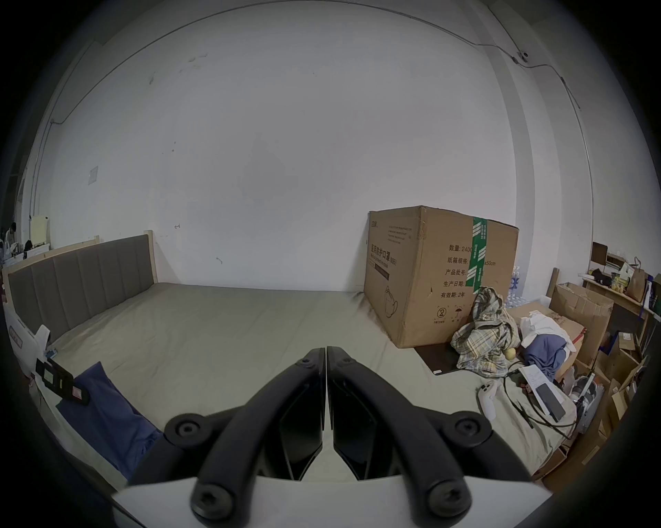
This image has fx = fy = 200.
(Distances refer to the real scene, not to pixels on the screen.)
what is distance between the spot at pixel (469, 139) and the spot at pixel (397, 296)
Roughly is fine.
137 centimetres
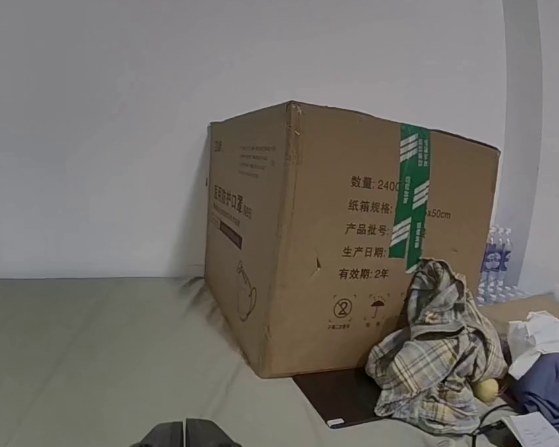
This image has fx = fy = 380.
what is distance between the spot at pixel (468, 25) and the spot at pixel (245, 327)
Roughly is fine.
162 centimetres
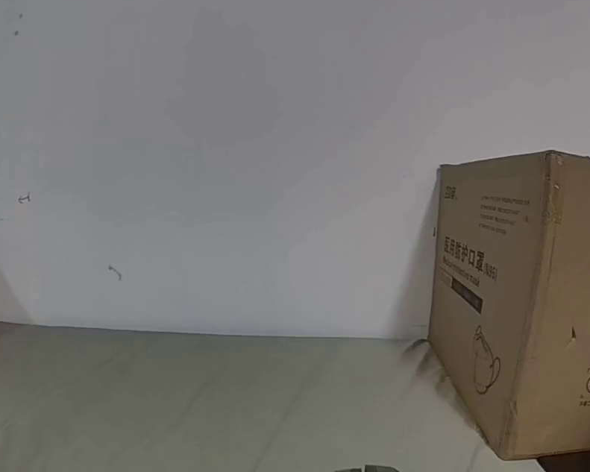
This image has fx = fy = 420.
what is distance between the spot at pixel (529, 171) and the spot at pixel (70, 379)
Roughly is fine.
100 centimetres
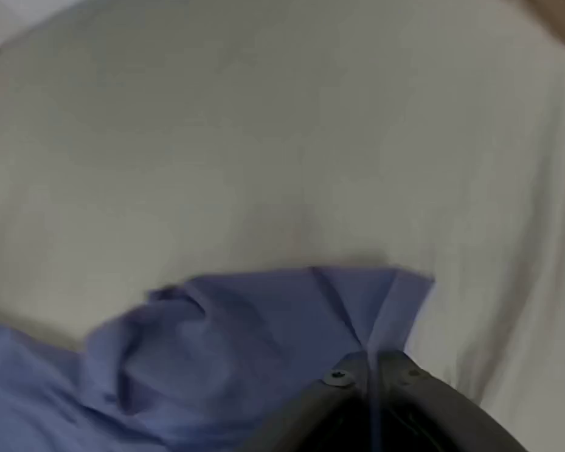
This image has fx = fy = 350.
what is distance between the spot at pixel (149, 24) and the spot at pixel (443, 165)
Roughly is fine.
42 centimetres
